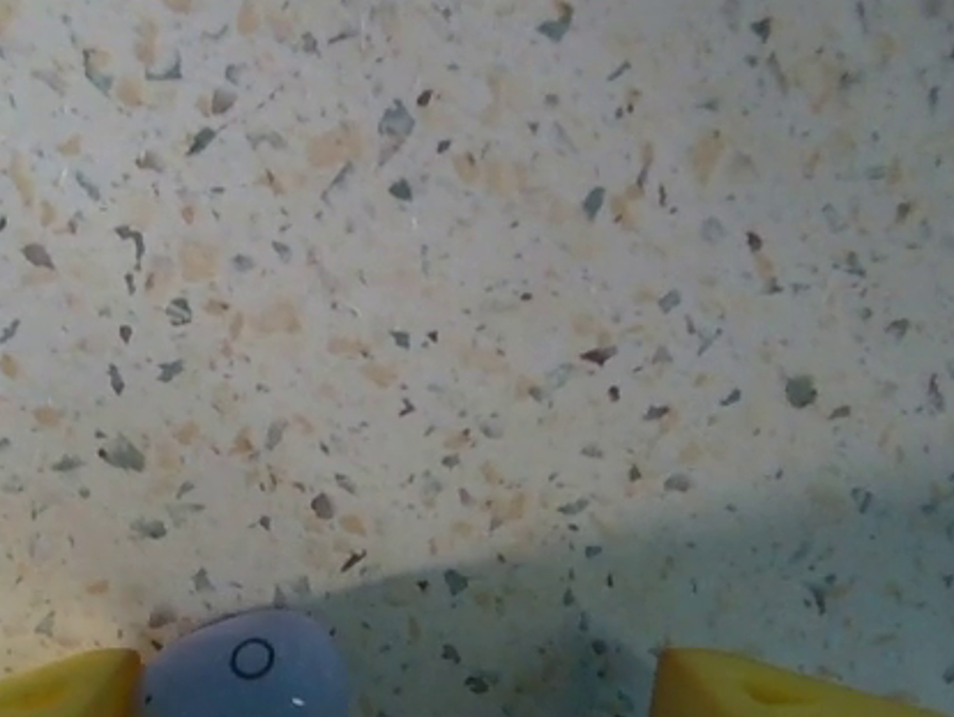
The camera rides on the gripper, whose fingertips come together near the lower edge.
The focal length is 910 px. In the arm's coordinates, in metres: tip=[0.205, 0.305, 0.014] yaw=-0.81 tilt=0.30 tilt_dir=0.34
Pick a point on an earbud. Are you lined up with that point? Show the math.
Earbud: at (243, 685)
Where the gripper would land: (396, 675)
Error right in the image ~ -0.016 m
Error up in the image ~ 0.007 m
Image right, in the arm's axes = (cos(yaw), sin(yaw)) = (cos(-0.81), sin(-0.81)) = (0.689, -0.724)
Image up, in the arm's axes = (-sin(yaw), cos(yaw)) = (0.724, 0.689)
Move = error right * image right + error up * image up = -0.016 * (0.689, -0.724) + 0.007 * (0.724, 0.689) = (-0.006, 0.016) m
Goal = tip + move = (0.205, 0.305) + (-0.006, 0.016) = (0.199, 0.321) m
Length of the move = sqrt((-0.006)**2 + 0.016**2) = 0.017 m
Lined up (within 0.02 m)? 0.017 < 0.02, so yes
